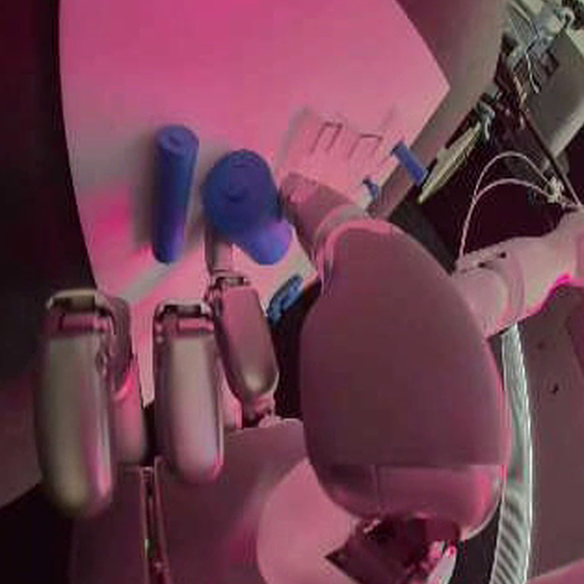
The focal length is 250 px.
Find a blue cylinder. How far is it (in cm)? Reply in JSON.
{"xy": [173, 192], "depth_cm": 8.2}
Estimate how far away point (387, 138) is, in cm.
22.5
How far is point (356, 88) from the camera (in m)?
0.137
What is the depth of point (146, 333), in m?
0.167
